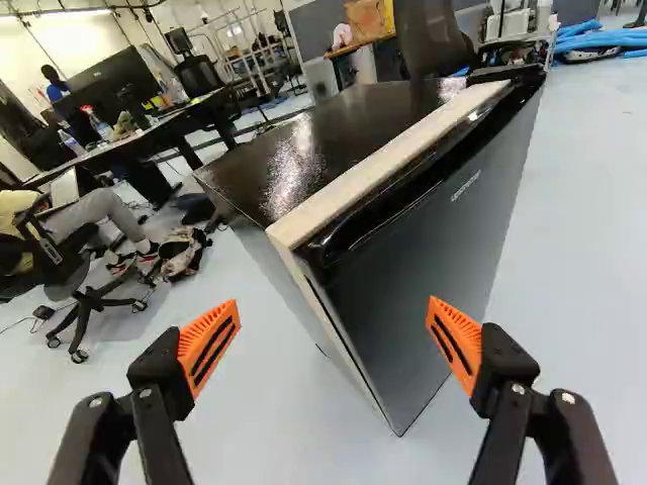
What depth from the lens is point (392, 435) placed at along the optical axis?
71.7cm

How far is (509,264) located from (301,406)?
1.006m

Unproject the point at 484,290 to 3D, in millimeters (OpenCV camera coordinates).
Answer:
(399, 100, 631)

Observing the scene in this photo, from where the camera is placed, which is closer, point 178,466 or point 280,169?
point 178,466

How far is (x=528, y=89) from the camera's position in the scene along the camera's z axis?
329mm

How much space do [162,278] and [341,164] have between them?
1679mm

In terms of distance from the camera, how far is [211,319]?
14.8 cm

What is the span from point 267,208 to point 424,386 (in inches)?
23.79

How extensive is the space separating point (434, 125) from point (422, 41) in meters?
1.379

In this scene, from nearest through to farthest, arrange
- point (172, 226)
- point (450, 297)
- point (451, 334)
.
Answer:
point (451, 334) → point (450, 297) → point (172, 226)

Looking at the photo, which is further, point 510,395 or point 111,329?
point 111,329

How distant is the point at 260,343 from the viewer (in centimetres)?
107.5

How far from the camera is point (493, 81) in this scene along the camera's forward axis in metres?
0.360

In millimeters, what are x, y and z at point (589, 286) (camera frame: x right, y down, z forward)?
(945, 126, 862)

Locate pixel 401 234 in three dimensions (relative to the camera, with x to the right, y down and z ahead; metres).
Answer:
(0.073, -0.019, 0.256)

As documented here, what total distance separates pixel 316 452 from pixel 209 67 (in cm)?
298.4

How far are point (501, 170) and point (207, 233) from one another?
1977 millimetres

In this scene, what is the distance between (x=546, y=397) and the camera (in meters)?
0.105

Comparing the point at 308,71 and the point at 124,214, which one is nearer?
the point at 124,214

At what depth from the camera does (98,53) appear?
4904mm

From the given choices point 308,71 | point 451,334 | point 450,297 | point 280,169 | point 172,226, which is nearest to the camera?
point 451,334

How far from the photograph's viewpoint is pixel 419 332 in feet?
1.371

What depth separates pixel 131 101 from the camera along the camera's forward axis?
1375 millimetres
